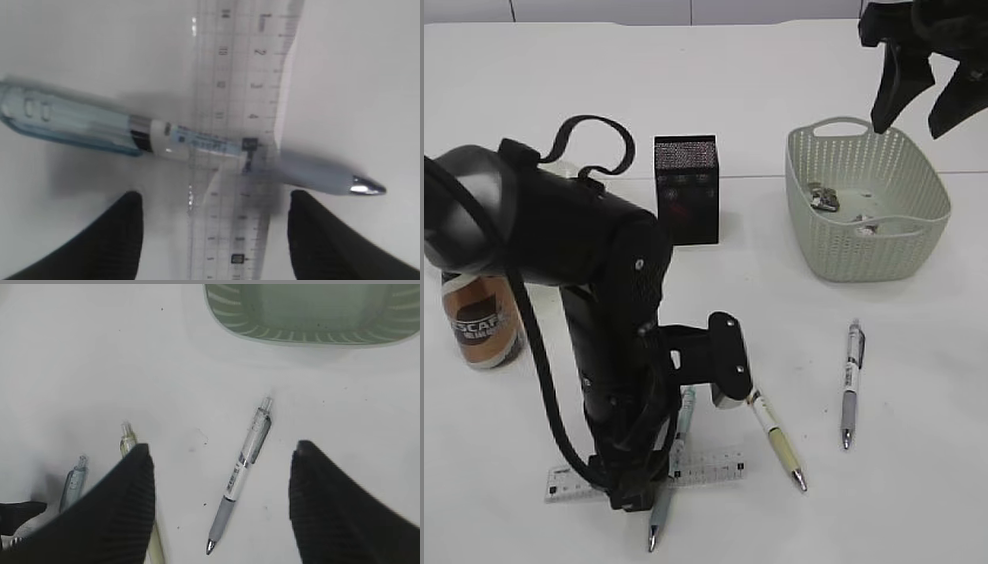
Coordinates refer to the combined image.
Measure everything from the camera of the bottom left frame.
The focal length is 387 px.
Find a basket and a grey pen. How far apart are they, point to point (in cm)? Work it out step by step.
Basket: at (325, 332), depth ≈ 32.3 cm
Grey pen: at (241, 469), depth ≈ 33.8 cm
Offset across the image ≈ 13.7 cm
Depth offset = 33.8 - 32.3 = 1.5 cm
Total distance = √(offset across the image² + depth offset²) = √(13.7² + 1.5²) = 13.8 cm
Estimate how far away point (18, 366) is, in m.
0.387
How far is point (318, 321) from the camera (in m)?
0.325
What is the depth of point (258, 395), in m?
0.343
